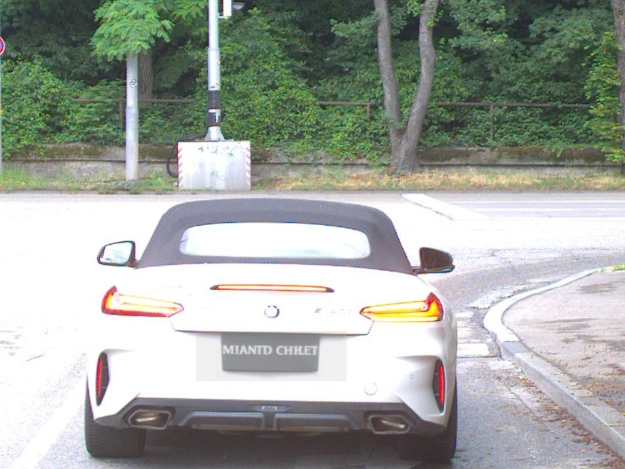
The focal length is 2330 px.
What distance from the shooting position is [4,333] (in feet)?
60.7

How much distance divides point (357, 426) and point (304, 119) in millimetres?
36574

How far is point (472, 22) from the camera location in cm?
4951

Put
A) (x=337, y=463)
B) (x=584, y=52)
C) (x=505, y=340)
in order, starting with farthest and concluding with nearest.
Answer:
(x=584, y=52)
(x=505, y=340)
(x=337, y=463)

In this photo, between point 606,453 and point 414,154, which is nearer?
point 606,453

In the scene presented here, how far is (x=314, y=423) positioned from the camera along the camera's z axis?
36.0 ft

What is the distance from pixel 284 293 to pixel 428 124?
1408 inches

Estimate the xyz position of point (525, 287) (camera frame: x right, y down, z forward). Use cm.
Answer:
(217, 54, 2377)

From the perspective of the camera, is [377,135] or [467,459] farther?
[377,135]

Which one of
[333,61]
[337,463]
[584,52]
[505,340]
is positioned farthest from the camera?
[333,61]

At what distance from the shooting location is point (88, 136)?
4746 cm

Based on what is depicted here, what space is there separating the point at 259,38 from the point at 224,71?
46.1 inches

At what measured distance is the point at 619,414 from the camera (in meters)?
13.1

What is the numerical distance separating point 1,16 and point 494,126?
34.5ft

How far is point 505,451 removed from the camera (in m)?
12.5

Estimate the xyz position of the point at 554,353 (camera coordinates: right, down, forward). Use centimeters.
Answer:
(180, 88, 1737)

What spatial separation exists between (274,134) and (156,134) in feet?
8.78

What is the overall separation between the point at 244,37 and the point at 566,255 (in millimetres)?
20427

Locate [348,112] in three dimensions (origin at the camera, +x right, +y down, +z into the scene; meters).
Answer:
(0.73, -2.50, 48.03)

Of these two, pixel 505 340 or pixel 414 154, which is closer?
pixel 505 340

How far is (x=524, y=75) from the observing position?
47495mm

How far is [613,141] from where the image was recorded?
47.7 meters

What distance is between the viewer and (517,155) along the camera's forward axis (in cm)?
4718
